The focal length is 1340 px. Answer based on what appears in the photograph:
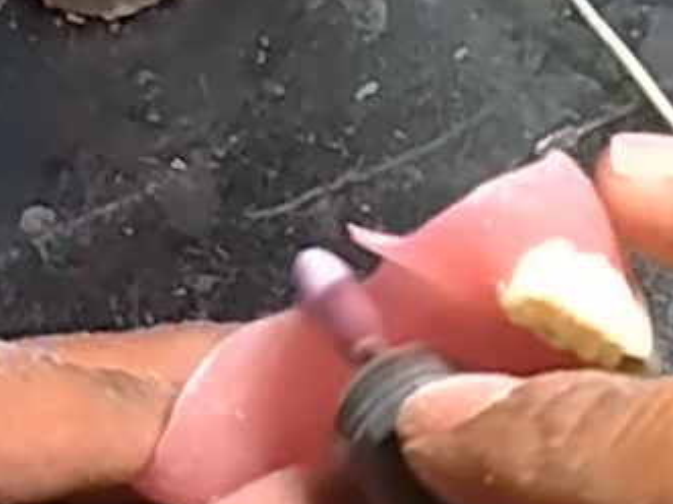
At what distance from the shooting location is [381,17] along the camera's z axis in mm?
433

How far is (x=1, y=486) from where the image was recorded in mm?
144

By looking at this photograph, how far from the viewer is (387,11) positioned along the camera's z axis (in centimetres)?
43.5

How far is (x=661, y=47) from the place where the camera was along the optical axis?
0.403m

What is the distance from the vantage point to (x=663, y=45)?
40.3 cm

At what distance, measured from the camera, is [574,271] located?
13.2 centimetres

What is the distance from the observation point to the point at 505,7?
42.9 centimetres

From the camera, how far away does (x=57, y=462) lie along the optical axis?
0.475 ft
